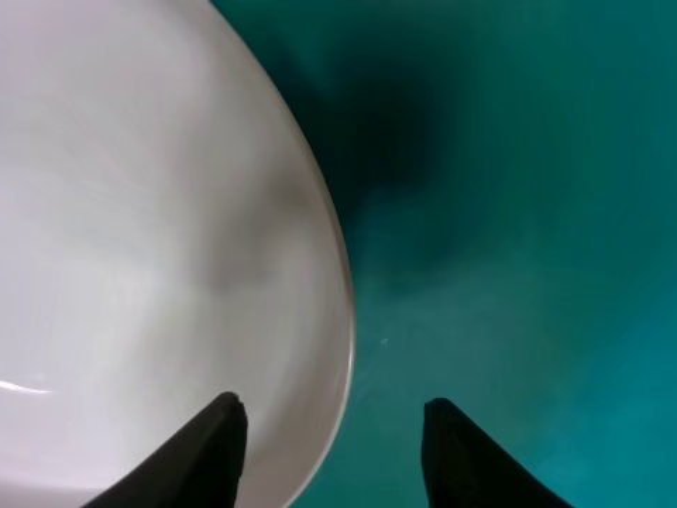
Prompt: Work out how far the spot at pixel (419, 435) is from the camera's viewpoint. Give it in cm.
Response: ~14 centimetres

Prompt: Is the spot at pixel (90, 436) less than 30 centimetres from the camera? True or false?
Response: true

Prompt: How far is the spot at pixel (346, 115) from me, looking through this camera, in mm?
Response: ~102 millimetres

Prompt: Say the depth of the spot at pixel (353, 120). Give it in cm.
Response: ~10 centimetres

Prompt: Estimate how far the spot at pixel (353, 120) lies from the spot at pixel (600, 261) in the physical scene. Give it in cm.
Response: ~7 centimetres

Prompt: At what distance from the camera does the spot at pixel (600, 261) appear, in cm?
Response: ~11 centimetres

